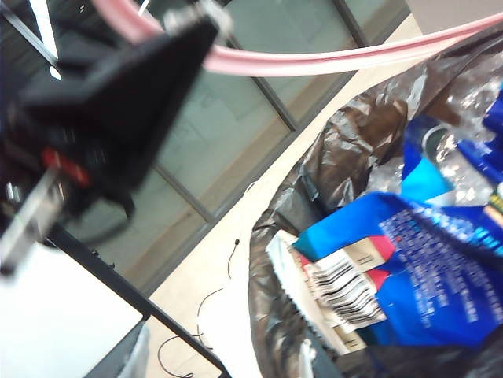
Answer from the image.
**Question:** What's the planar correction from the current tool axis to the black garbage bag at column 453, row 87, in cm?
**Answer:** 11.7cm right; 2.4cm up.

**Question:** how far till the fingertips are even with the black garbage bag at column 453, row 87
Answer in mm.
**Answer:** Approximately 143mm.

